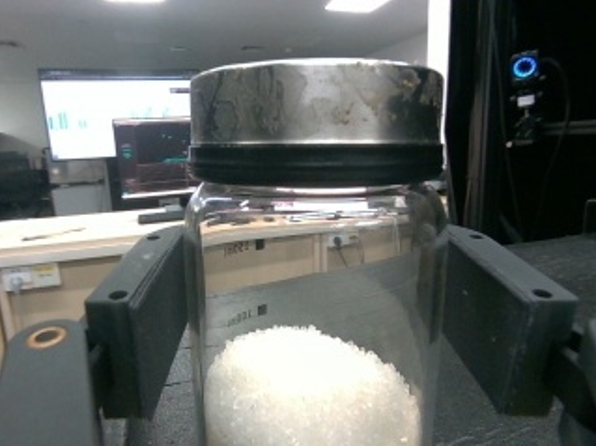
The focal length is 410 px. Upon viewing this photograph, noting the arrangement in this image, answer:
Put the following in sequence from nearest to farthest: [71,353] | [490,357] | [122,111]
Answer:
[71,353] < [490,357] < [122,111]

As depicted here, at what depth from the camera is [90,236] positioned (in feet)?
4.094

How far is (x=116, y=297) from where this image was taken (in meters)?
0.072

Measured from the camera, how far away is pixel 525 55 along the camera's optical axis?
39.68 inches

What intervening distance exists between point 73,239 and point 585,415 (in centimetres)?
136.6

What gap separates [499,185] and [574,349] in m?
1.173

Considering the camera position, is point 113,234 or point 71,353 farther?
point 113,234

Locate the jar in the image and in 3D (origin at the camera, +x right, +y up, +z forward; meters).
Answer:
(316, 118), at (0.003, 0.018, 0.069)

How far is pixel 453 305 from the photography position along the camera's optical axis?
9.6 cm

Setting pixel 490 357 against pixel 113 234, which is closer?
pixel 490 357

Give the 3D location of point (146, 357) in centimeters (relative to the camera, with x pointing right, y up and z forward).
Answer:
(-2.8, -2.5, 7.4)

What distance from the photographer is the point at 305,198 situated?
72 mm

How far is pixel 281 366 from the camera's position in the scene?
0.247 feet

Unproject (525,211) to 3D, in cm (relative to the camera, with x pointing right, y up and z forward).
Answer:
(61.3, 3.0, 112.0)

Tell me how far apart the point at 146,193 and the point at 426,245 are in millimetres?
1590

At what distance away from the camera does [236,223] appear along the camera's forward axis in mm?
74

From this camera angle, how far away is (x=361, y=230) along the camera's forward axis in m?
0.072

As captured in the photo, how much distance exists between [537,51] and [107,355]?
1197 millimetres
